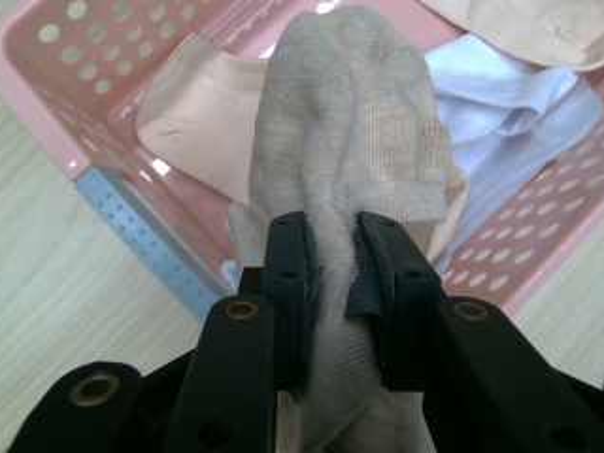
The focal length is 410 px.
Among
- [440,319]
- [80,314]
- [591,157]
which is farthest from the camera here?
[80,314]

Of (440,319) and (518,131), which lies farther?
(518,131)

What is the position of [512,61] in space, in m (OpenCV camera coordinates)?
(0.121, -0.095, 0.237)

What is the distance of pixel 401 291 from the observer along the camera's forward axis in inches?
2.91

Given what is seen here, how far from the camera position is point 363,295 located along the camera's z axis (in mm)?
82

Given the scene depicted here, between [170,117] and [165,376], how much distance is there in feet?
0.619

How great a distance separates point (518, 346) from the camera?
0.205 feet

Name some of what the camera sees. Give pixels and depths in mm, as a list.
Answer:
- beige knitted sock (350, 161): 97 mm

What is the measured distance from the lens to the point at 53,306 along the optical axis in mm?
223

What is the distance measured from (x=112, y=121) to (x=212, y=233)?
8.5cm

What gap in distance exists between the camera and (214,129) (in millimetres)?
229

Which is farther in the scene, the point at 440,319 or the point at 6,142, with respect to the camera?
the point at 6,142

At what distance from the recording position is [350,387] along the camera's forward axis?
2.99 inches

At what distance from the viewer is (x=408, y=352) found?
7.6cm

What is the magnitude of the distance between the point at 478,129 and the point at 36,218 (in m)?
0.244

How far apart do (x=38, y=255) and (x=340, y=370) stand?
0.702 ft

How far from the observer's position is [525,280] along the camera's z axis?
0.152 metres

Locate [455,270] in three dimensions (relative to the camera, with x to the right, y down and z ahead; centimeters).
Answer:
(7.7, 2.2, 20.6)
